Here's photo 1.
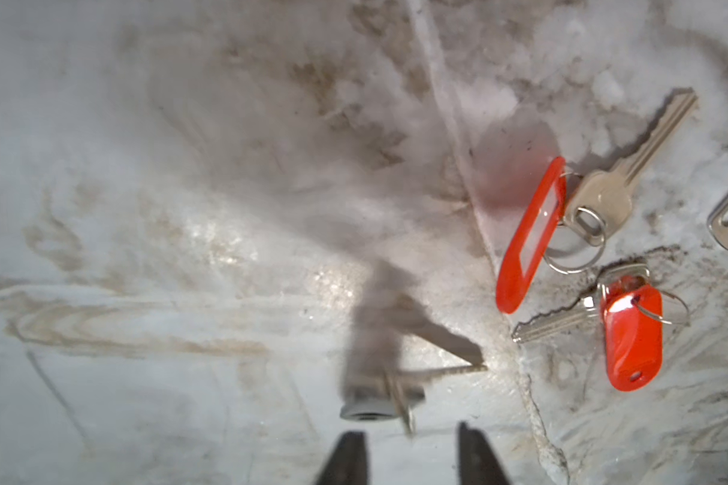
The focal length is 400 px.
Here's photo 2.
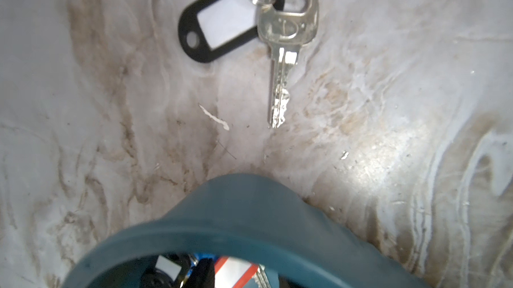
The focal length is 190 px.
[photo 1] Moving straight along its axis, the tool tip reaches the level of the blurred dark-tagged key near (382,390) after 4.4 cm.
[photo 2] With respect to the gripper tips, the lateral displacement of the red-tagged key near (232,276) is 0.9 cm left.
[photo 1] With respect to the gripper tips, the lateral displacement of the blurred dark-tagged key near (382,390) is 1.2 cm left.
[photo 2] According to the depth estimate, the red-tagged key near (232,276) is 11.4 cm from the camera.
